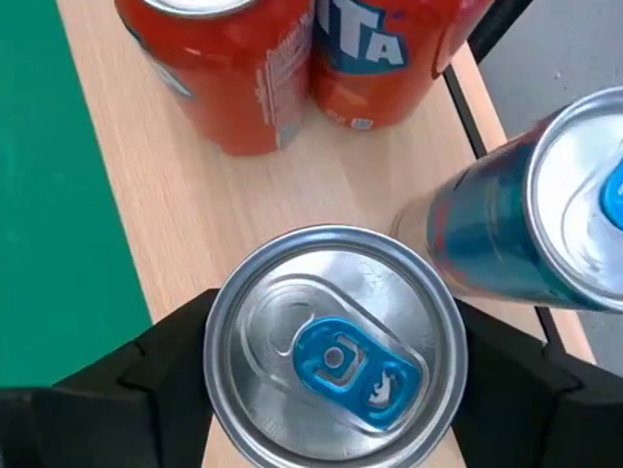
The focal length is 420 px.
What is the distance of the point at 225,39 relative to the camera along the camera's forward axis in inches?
4.87

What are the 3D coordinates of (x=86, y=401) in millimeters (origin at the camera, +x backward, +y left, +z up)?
(-44, 25, -18)

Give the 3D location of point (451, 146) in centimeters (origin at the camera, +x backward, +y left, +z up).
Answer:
(-23.9, -7.7, 4.9)

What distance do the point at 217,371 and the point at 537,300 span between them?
0.091 meters

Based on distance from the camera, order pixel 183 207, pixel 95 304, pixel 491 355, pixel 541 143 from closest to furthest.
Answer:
pixel 491 355, pixel 541 143, pixel 183 207, pixel 95 304

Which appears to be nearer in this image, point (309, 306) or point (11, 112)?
point (309, 306)

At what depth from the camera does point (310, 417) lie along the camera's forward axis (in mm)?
79

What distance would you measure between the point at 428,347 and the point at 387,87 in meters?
0.129

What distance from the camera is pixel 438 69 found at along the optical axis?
0.178 meters

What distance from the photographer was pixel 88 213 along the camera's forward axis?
27.1 cm

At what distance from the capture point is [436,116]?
24.0 centimetres

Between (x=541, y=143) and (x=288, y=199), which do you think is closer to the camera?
(x=541, y=143)

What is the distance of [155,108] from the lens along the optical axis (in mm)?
235

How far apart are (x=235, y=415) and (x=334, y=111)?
171 mm

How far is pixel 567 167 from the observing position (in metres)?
0.102

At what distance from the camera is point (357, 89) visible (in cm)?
18.4

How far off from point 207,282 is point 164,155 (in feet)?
0.249
